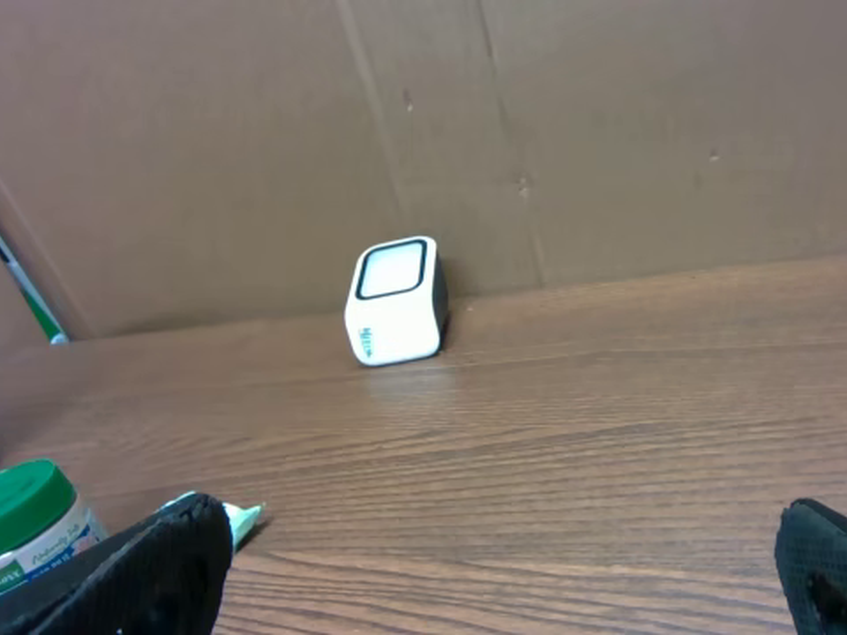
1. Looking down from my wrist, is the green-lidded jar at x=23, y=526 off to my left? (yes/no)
Yes.
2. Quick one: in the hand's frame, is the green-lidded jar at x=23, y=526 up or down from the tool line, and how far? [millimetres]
Down by 177mm.
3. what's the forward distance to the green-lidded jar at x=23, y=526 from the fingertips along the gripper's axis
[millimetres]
175mm.
